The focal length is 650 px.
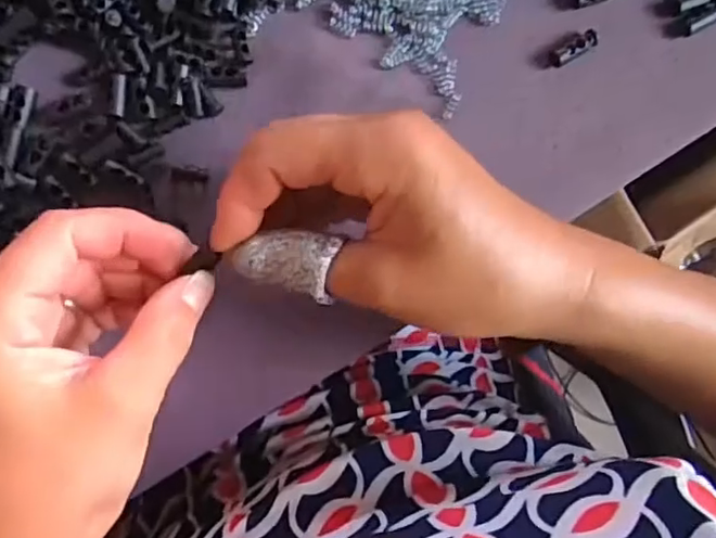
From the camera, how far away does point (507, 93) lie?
323 mm

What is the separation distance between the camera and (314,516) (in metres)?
0.271

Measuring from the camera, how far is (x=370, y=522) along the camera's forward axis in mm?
255

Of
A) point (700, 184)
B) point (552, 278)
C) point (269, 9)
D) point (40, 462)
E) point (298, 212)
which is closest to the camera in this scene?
point (40, 462)

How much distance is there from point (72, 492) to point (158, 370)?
1.77 inches

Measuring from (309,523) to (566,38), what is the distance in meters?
0.255

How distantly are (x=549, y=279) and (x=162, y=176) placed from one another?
172mm

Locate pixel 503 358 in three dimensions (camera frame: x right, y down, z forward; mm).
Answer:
(94, 58, 422)

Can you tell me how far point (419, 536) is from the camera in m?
0.227

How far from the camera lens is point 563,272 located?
22.5 centimetres

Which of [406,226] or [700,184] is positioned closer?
[406,226]

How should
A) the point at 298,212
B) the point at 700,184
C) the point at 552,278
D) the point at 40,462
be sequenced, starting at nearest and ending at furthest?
the point at 40,462 < the point at 552,278 < the point at 298,212 < the point at 700,184

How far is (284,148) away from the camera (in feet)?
0.711

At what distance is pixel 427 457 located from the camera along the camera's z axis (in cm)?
28.9

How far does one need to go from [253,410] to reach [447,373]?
134 mm

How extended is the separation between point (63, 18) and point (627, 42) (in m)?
0.261

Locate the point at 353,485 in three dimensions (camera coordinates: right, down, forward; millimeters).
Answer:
(-2, 92, 279)

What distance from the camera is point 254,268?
237 millimetres

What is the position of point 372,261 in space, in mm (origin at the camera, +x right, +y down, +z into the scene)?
(5, -2, 219)

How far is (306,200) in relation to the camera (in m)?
0.263

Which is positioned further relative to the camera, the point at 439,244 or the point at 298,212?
the point at 298,212

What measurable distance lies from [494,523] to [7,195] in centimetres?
22.9

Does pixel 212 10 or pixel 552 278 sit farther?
pixel 212 10
